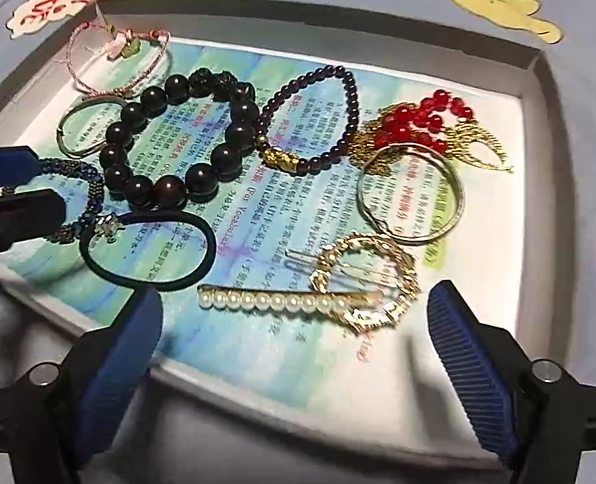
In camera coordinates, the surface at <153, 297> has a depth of 4 in.
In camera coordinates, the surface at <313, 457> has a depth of 5 in.
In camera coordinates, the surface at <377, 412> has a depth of 5 in.
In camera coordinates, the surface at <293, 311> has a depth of 6 in.
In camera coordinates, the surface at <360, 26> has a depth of 8 in.
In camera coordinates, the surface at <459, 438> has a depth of 5 in.
